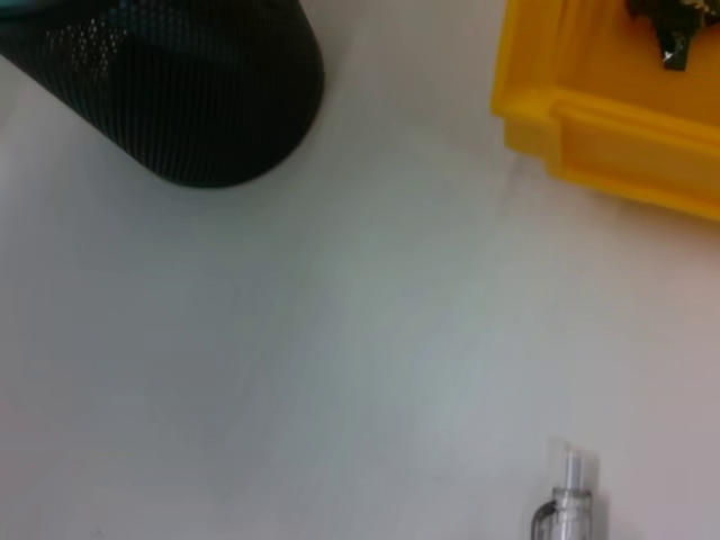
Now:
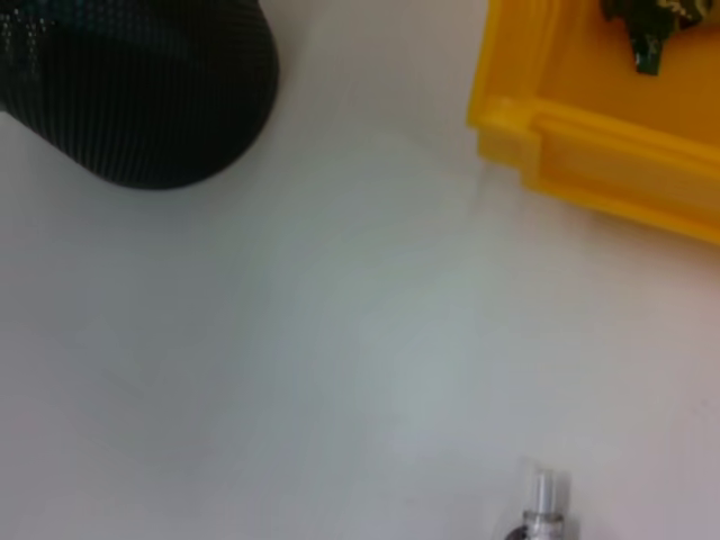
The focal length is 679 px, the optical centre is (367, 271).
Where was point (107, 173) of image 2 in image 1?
[167, 174]
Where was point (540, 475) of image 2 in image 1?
[569, 452]
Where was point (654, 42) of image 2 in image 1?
[680, 39]
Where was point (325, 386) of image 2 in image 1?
[364, 369]
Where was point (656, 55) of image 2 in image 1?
[683, 51]
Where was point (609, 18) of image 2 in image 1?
[634, 17]
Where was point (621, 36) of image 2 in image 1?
[649, 36]
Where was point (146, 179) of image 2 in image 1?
[202, 178]
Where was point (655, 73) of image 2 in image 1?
[682, 69]
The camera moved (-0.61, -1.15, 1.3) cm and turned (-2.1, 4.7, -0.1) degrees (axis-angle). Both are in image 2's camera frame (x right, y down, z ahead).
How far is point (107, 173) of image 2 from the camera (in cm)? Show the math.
Match in image 1: (167, 174)
Lens distortion: small
Without the rotation = (167, 174) rotated by (2.1, -4.7, 0.1) degrees = (104, 145)
Shift in y = 145 − 173 = -28 px
Pixels from centre = 145 − 271 = -126 px
Depth = (focal length × move down − pixels from centre × move ahead) ÷ shift = (679 × (-1.15) − (-126) × 1.3) ÷ (-28) = (-780.85 − (-163.8)) ÷ (-28) = -617.05 ÷ (-28) = 22.0 cm
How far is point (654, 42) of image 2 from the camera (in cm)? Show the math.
Match in image 1: (680, 39)
Lens distortion: small
Without the rotation = (680, 39) rotated by (2.1, -4.7, 0.1) degrees = (619, 20)
Shift in x = 619 − 654 = -35 px
Pixels from centre = 619 − 367 = 252 px
Depth = (focal length × move right − pixels from centre × move ahead) ÷ shift = (679 × (-0.61) − 252 × 1.3) ÷ (-35) = (-414.19 − 327.6) ÷ (-35) = -741.79 ÷ (-35) = 21.2 cm
